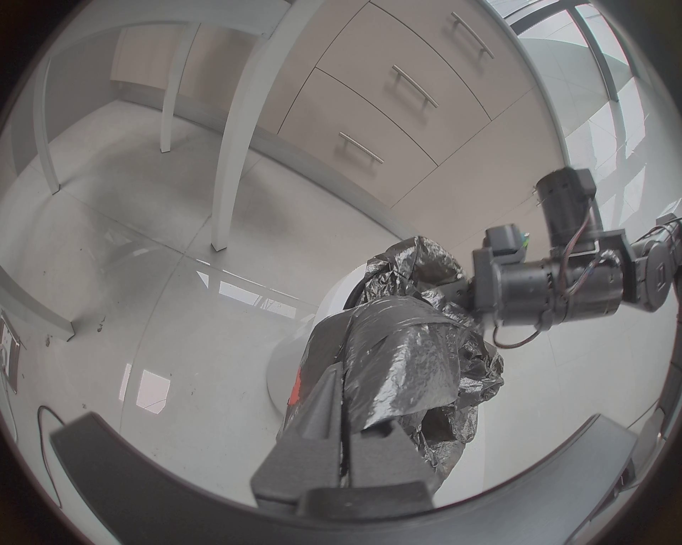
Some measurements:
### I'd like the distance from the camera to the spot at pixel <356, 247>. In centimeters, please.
60.6 centimeters

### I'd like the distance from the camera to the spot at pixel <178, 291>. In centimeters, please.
25.9 centimeters

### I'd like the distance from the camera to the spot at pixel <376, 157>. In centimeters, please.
47.8 centimeters

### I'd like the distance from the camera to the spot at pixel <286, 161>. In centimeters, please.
58.2 centimeters

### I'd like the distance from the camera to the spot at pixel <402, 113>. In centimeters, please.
37.9 centimeters

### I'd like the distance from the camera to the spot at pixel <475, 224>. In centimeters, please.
63.8 centimeters

